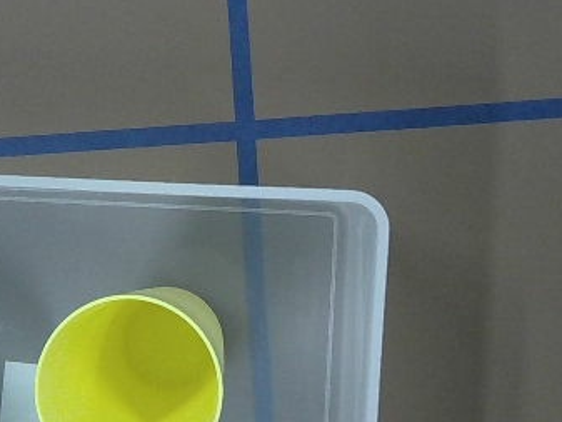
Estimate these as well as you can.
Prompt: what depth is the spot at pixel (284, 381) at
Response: 400 millimetres

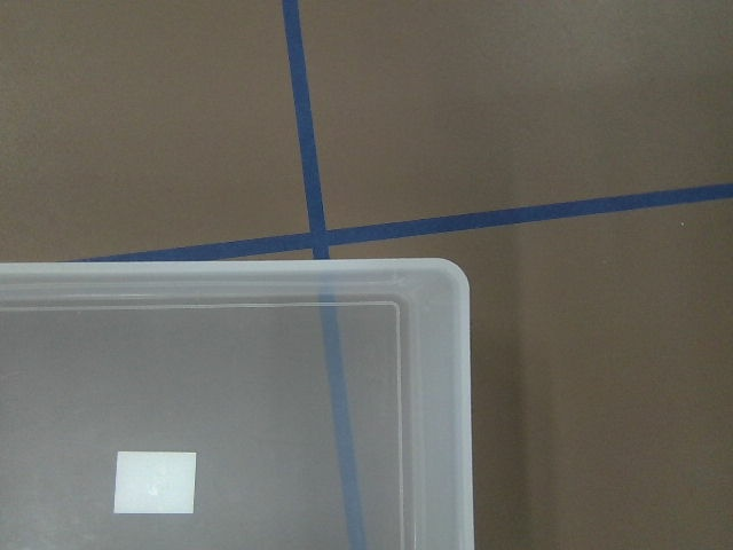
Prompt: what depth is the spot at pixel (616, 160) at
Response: 347 millimetres

